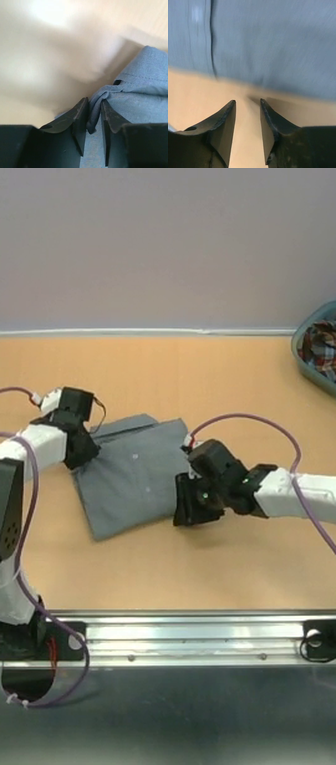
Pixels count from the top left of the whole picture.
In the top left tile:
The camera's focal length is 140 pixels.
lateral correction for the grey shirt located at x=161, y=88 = Right.
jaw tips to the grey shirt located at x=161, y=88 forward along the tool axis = 1.0 centimetres.
